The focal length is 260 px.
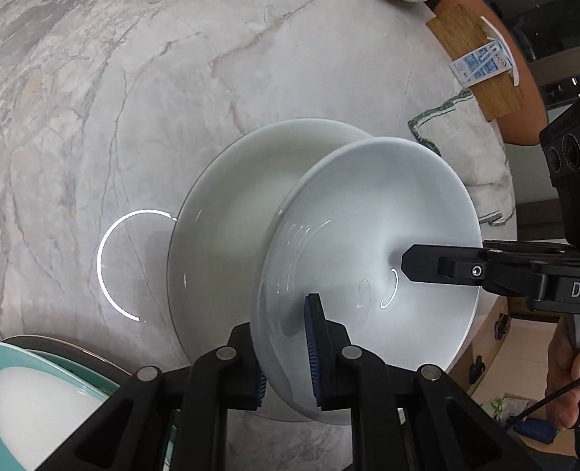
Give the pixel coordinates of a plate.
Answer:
(229,204)

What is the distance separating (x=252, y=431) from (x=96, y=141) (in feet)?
0.69

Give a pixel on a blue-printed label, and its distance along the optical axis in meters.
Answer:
[473, 61], 0.251 meters

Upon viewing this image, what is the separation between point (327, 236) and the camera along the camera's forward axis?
5.05 inches

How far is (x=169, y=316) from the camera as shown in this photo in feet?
0.41

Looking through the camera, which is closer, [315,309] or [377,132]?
[315,309]

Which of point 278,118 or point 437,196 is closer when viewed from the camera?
point 437,196

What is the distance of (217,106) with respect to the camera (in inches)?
5.39

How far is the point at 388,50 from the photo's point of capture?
8.50 inches

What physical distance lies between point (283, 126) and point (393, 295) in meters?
0.12

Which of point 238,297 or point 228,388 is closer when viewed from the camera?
point 228,388

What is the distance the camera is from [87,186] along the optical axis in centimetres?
10.6

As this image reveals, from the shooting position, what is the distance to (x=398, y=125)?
0.20 metres

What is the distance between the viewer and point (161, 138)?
0.12 meters

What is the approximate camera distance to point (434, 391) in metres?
0.06

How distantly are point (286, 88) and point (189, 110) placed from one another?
0.228 ft

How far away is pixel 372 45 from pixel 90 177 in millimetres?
274

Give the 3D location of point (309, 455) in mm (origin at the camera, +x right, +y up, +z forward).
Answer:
(16, -182, 155)

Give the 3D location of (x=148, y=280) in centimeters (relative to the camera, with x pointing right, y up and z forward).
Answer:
(-7.4, -2.4, 12.0)
